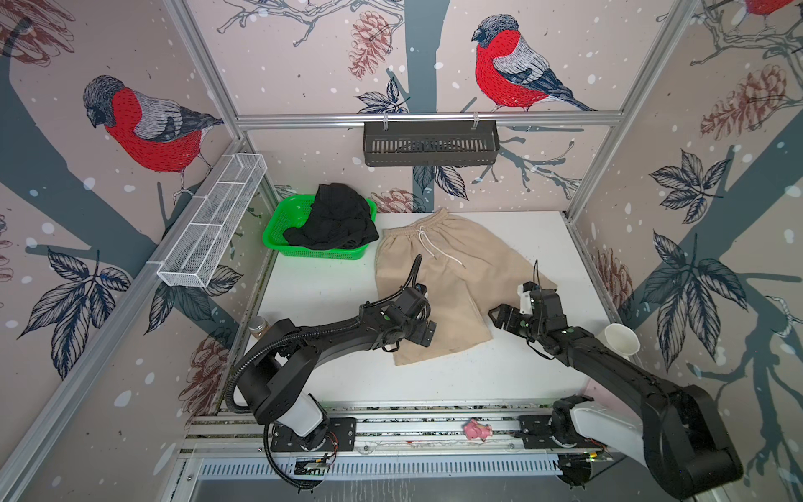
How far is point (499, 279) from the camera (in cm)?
101.0
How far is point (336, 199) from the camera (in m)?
1.109
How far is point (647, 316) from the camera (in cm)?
86.8
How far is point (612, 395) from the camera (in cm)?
52.3
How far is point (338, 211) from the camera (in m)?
1.139
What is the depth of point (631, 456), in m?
0.504
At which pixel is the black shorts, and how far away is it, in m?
(339, 218), 1.142 m
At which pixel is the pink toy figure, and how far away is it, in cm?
(472, 430), 72.4 cm
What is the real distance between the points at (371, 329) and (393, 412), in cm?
34.3
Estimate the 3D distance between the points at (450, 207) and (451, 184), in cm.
10.2
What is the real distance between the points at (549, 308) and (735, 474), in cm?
34.3
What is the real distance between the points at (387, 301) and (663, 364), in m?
0.766
